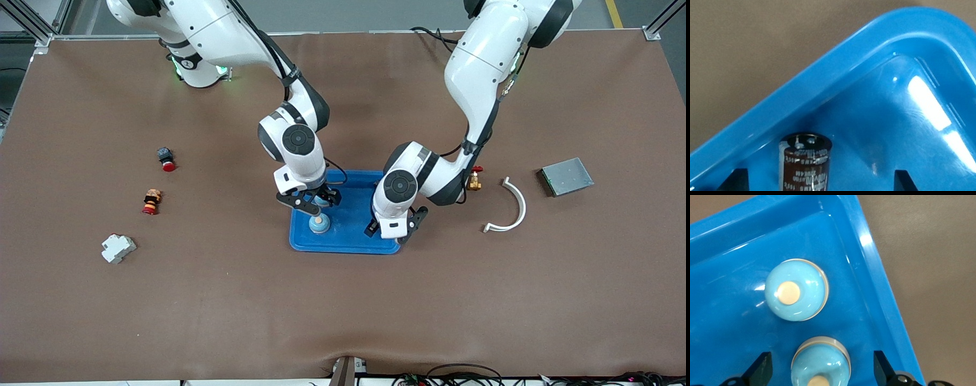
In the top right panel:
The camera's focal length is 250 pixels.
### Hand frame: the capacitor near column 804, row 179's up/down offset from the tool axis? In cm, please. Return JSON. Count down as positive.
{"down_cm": -1.7}

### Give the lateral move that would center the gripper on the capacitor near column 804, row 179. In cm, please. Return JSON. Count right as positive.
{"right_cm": -0.7}

